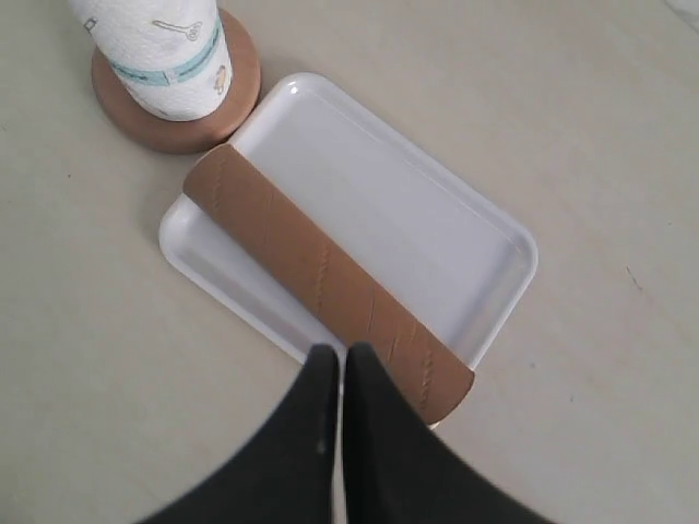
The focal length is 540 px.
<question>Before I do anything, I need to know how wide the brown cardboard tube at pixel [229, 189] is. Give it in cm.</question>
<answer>About 4.7 centimetres.</answer>
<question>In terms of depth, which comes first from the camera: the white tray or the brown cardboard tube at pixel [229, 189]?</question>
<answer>The brown cardboard tube is closer to the camera.</answer>
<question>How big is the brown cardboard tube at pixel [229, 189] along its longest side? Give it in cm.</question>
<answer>I make the brown cardboard tube at pixel [229, 189] about 24.4 centimetres.</answer>
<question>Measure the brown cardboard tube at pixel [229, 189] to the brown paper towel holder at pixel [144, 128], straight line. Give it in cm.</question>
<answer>Roughly 8.8 centimetres.</answer>
